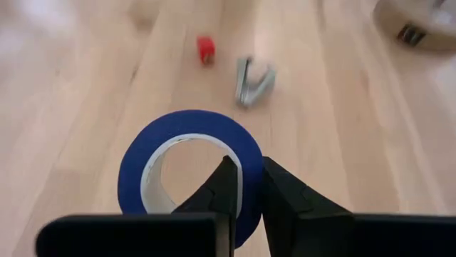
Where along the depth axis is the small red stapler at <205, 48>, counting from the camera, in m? 0.275
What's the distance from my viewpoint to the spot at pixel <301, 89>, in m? 0.279
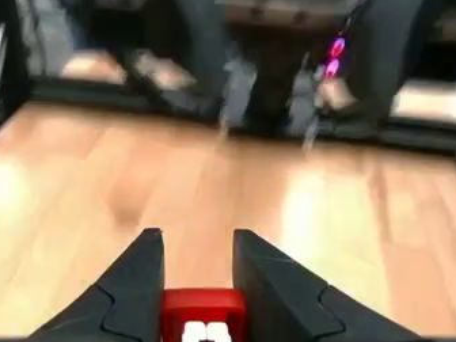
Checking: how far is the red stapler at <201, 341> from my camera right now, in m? 0.082
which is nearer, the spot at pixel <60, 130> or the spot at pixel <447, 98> spot at pixel <60, 130>
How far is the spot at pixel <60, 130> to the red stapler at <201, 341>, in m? 0.536
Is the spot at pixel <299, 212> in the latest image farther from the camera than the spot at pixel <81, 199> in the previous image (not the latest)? yes
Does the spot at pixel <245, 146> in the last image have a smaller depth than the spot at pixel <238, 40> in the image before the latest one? no
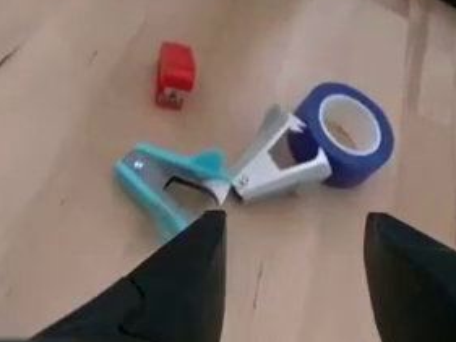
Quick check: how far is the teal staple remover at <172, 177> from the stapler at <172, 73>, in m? 0.061
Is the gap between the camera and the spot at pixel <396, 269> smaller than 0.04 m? no
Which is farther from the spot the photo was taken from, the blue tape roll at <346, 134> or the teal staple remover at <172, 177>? blue tape roll
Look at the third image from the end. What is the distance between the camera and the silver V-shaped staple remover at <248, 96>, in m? 0.262
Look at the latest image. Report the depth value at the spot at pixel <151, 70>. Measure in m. 0.306
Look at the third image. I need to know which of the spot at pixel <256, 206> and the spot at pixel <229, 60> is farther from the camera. spot at pixel <229, 60>
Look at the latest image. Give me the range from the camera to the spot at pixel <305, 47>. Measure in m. 0.368
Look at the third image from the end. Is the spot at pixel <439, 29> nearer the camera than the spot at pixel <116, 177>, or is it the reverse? spot at pixel <116, 177>
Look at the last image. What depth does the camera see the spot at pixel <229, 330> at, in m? 0.246
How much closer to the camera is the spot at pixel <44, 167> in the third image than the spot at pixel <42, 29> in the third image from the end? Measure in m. 0.052
